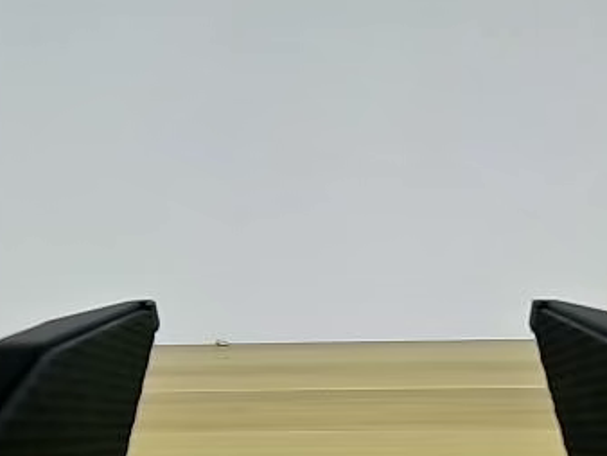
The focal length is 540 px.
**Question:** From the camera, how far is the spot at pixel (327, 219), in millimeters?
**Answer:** 658 millimeters

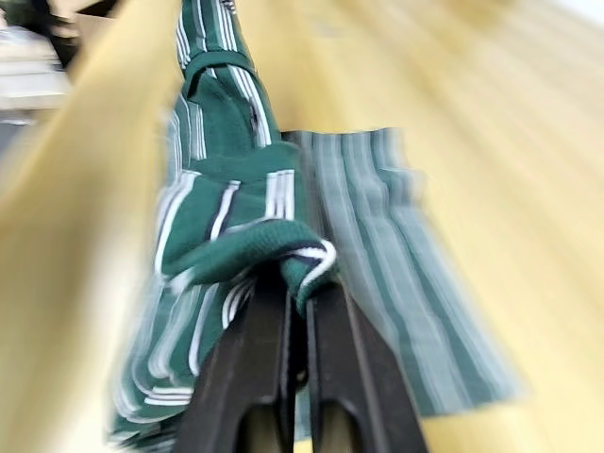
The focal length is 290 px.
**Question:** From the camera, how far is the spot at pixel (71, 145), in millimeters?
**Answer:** 300 millimeters

